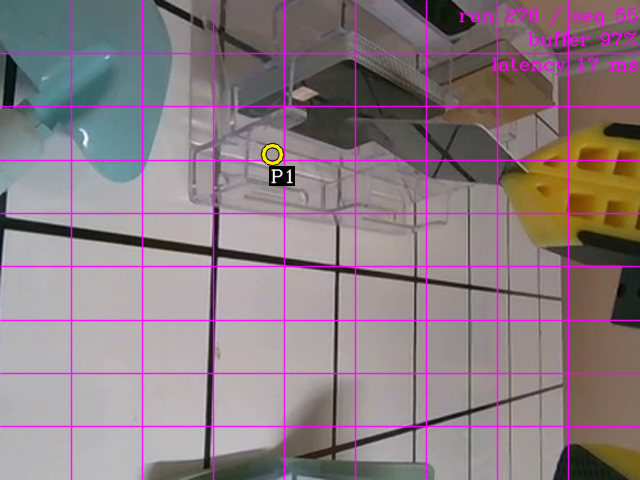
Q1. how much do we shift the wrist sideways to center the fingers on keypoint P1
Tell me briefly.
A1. Best guess: 7 mm to the right.

